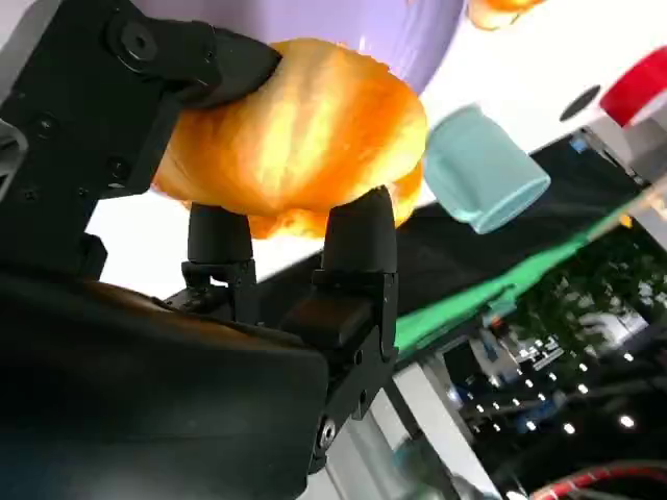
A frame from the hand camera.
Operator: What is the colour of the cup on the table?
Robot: Light blue-green
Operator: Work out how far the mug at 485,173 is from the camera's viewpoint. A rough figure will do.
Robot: 349 millimeters or so.
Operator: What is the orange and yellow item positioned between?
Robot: The black gripper's fingers
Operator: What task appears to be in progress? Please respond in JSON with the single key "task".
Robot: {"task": "grasping a bread-like item with a gripper"}
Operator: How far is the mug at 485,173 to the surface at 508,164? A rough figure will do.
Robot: The distance is about 20 millimeters.
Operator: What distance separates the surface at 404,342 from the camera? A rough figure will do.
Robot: Roughly 887 millimeters.
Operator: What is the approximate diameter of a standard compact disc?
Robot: A standard compact disc is approximately 12 centimetres in diameter.
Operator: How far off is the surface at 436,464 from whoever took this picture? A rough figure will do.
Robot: Around 1149 millimeters.
